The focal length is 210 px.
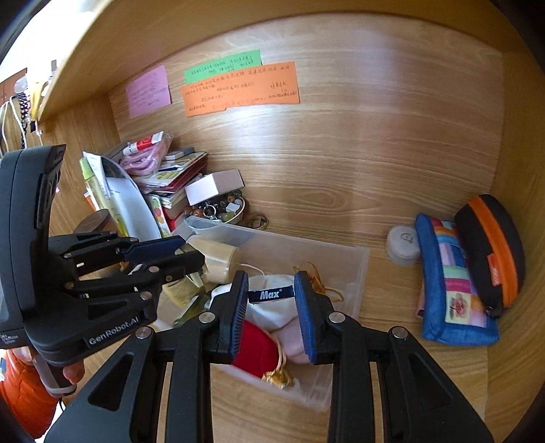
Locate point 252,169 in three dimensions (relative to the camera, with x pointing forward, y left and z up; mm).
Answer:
(349, 29, 99)

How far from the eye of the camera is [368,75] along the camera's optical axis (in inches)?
7.58

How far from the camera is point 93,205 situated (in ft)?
1.208

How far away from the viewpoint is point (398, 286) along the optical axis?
244mm

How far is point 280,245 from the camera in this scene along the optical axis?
25.3cm

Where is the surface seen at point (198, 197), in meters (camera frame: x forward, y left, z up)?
(0.330, 0.116, 0.049)

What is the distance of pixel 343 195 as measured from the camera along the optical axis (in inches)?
12.34

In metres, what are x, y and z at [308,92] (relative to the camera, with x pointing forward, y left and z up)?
(0.240, -0.053, 0.182)

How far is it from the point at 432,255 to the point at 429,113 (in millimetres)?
184

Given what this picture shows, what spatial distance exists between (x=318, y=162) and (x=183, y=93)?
10.54 inches

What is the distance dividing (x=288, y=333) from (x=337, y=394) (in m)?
0.134

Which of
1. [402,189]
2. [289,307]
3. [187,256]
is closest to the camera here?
[187,256]

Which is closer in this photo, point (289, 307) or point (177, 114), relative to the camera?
point (289, 307)

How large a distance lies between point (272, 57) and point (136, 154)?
0.950 feet

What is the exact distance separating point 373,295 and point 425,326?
0.302 feet

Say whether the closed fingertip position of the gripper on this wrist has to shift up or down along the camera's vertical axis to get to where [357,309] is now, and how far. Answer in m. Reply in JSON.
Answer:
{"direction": "down", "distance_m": 0.031}

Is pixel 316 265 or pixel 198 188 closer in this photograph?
pixel 316 265

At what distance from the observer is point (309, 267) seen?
25.4 cm

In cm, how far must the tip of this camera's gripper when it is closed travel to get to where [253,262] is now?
17.3

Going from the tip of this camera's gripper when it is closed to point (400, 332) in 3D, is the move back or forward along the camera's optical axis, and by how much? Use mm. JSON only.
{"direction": "back", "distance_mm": 67}

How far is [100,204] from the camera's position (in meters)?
0.337

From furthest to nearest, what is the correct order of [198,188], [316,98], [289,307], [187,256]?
[198,188]
[316,98]
[289,307]
[187,256]

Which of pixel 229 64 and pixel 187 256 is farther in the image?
pixel 229 64

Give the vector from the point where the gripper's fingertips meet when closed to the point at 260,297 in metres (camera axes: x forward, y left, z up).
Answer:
(-0.012, 0.007, -0.004)

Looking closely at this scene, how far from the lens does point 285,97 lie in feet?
0.837

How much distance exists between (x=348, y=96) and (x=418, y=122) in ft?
0.334

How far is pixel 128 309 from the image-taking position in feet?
0.284
